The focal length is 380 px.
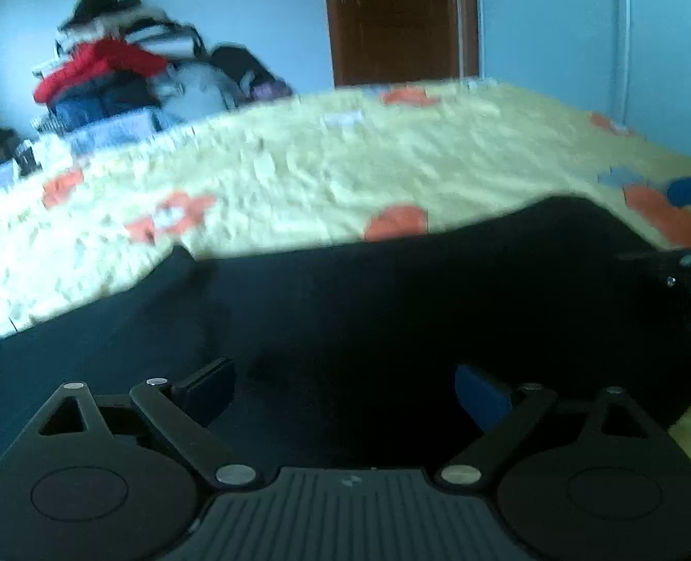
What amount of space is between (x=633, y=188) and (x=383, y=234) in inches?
9.88

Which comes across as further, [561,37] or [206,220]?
[561,37]

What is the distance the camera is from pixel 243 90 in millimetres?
1825

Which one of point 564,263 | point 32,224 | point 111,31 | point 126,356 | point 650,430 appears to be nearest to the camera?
point 650,430

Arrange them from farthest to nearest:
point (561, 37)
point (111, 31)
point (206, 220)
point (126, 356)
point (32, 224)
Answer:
point (111, 31)
point (561, 37)
point (32, 224)
point (206, 220)
point (126, 356)

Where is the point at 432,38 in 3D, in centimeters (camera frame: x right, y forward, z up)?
(56.0, 208.0, 157.5)

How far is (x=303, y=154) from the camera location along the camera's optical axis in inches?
15.30

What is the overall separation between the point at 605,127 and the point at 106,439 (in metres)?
0.59

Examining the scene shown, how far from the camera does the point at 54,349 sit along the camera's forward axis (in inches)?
6.55

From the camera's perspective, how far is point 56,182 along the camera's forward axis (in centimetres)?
47.7

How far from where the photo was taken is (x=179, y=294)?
0.613 ft

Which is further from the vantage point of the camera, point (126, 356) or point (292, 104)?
point (292, 104)

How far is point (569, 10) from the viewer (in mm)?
703

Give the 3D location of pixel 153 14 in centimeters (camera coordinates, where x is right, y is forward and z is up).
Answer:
(-108.9, 156.3, 149.1)

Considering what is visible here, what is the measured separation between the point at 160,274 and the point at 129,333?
4.4cm

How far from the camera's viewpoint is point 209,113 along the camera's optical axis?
5.253 feet

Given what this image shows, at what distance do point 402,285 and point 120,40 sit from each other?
1901 millimetres

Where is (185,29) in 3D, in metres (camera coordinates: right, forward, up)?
(-0.883, 1.629, 1.371)

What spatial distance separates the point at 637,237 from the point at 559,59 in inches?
38.06

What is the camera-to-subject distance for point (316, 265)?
21.6 cm

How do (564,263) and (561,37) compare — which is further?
(561,37)

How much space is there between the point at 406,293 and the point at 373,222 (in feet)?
0.30

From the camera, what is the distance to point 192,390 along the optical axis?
0.350 feet
